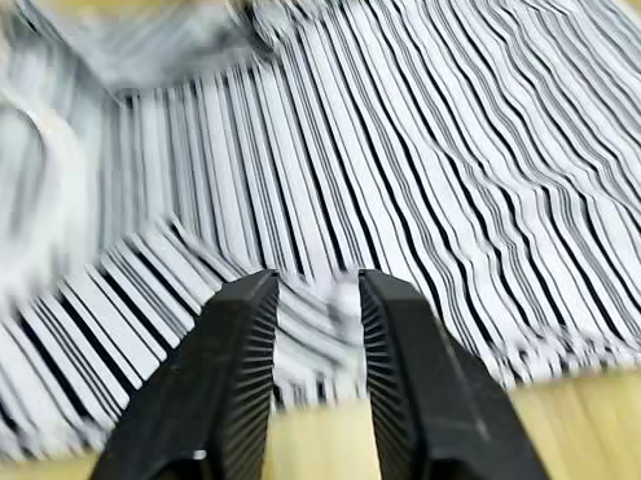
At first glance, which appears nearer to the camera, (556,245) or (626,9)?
(556,245)

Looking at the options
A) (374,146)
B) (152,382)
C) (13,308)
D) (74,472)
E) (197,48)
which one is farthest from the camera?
(197,48)

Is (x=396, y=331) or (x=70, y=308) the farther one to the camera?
(x=70, y=308)

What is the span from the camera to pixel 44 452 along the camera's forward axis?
0.156 metres

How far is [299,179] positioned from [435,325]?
0.537 feet

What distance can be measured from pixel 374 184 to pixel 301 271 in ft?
0.215

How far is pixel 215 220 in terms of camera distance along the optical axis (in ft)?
0.686

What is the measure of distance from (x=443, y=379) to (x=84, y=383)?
0.168m

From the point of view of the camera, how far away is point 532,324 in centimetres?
17.3

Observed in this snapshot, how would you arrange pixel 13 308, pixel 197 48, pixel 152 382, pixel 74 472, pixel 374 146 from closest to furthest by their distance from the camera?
pixel 152 382 → pixel 74 472 → pixel 13 308 → pixel 374 146 → pixel 197 48

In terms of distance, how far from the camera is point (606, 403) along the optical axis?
0.519ft

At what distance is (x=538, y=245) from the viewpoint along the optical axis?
7.60 inches

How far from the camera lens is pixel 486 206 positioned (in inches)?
8.06

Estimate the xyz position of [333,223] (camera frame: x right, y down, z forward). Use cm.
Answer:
(0.7, -0.9, 20.5)

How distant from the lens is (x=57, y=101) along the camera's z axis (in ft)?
0.843

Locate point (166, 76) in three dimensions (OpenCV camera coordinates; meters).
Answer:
(-0.102, -0.108, 0.268)

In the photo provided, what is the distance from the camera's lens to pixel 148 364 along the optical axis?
0.172 metres

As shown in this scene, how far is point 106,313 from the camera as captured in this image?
184 millimetres

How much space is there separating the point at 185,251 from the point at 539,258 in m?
0.174

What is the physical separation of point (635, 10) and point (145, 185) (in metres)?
0.357

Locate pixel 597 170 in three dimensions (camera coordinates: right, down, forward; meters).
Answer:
(0.151, -0.038, 0.216)

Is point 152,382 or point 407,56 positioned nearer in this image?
point 152,382

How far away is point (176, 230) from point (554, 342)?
0.616ft
